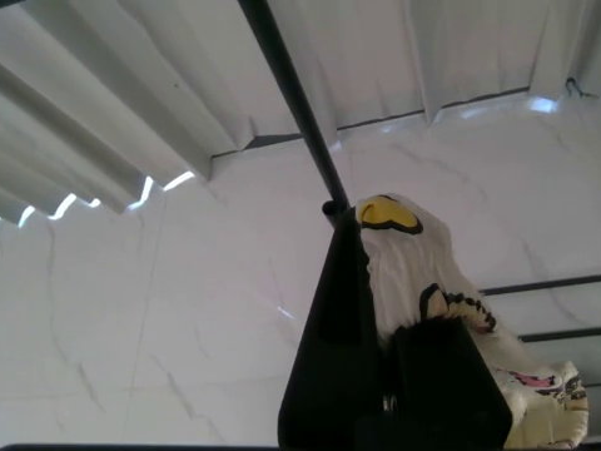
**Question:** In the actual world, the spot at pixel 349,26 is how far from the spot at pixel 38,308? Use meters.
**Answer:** It's about 1.578 m.

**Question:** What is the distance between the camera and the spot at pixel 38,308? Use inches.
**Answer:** Around 66.4 in.

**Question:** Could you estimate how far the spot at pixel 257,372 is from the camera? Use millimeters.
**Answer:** The camera is 1278 mm from the spot at pixel 257,372.

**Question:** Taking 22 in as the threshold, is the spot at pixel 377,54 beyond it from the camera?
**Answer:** yes

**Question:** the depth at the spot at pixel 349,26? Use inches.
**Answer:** The spot at pixel 349,26 sits about 46.7 in away.

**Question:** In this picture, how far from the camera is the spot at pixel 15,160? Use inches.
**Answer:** About 63.4 in from the camera.

